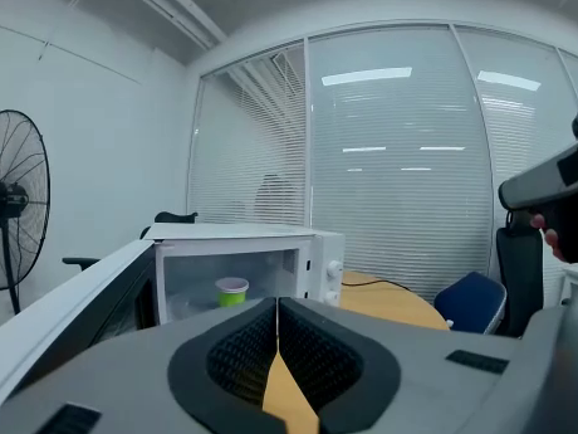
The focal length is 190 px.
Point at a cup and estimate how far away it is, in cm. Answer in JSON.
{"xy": [233, 291], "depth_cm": 39.1}
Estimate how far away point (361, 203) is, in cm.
105.6
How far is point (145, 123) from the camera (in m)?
1.45
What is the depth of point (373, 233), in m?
1.01
